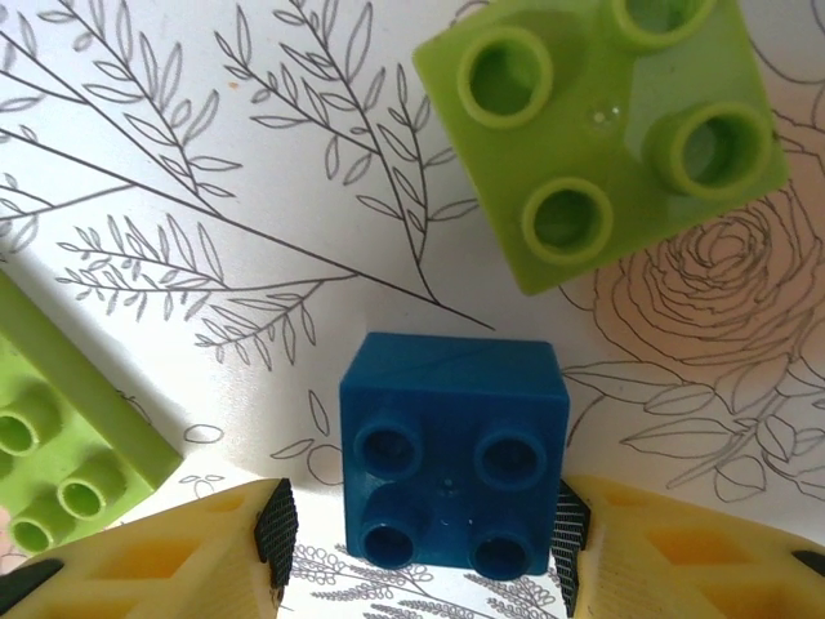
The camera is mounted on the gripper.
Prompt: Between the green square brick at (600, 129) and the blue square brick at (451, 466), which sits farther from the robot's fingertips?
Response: the green square brick

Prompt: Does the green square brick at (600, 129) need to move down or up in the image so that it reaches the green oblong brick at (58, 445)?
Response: down

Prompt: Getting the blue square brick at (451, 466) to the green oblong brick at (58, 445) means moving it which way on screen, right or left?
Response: left

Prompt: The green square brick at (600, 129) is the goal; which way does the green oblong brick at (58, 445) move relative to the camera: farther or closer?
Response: closer

